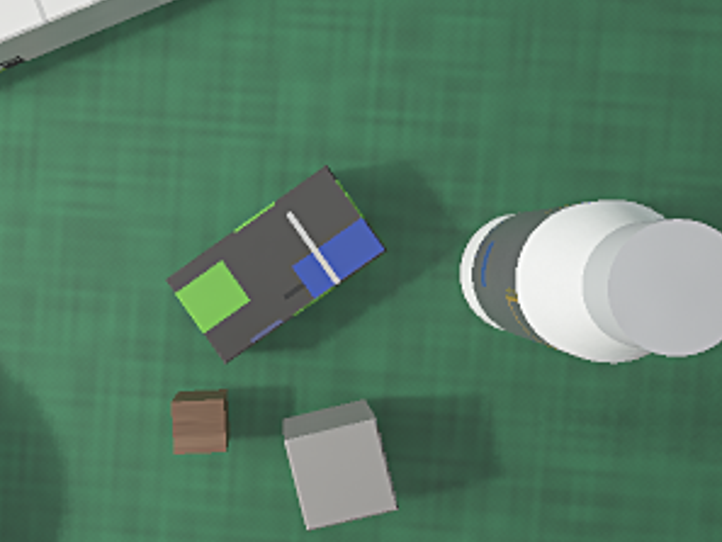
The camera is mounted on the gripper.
Q: What's the range from the camera to the box at [275, 263]?
A: 22.9 centimeters
Q: Depth reading at pixel [378, 266]?
A: 25.7 centimeters
Q: Compute the depth of the cube at [200, 421] in camera coordinates.
A: 23.3 centimeters
Q: Nearer to camera: the bottle at [606, 280], or pixel [613, 516]?
A: The bottle at [606, 280]
Q: How far does the camera sit from pixel [703, 171]?
A: 27.1 centimeters
Q: How much distance separates the camera from pixel [130, 394]?
A: 24.7 centimeters
Q: Tell me if pixel [720, 37] is nearer to the camera than 13 centimeters. True or false?
A: False
